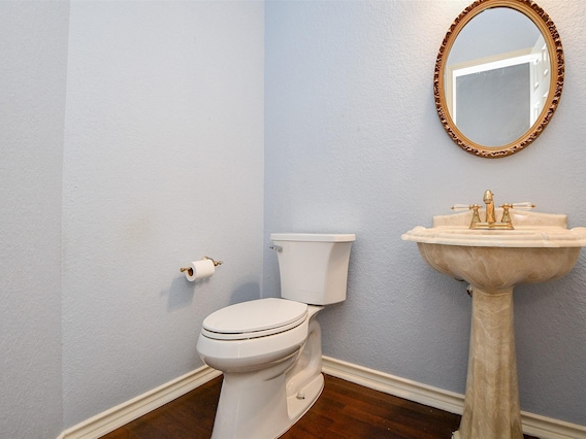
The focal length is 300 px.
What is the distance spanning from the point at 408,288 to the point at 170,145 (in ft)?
4.11

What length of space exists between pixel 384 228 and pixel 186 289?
3.20 ft

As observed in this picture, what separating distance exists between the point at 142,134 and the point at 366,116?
3.37ft

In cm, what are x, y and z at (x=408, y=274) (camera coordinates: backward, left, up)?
(-137, -52, -25)

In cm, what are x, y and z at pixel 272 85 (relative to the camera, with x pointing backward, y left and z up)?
(-184, 12, 82)

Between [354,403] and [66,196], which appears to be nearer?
[66,196]

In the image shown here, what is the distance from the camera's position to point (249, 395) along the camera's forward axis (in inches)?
41.0

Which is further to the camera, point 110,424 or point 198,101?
point 198,101

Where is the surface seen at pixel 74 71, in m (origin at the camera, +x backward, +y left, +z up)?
(-1.06, 0.76, 0.52)

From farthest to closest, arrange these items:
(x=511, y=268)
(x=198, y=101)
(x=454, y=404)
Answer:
1. (x=198, y=101)
2. (x=454, y=404)
3. (x=511, y=268)

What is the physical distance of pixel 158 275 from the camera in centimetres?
130

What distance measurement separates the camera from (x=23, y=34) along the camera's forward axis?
873 mm

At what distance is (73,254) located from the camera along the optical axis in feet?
3.44

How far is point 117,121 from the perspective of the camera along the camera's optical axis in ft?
3.86

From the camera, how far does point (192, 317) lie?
1.44 metres

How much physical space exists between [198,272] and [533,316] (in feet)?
4.40

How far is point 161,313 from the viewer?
131 cm

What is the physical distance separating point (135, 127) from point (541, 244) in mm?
1422

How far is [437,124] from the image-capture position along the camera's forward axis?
1.31m

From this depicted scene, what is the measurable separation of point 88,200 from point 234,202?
73 cm

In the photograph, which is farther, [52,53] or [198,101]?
[198,101]

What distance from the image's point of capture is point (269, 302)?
134cm

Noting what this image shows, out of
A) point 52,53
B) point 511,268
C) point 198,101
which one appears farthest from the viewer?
point 198,101
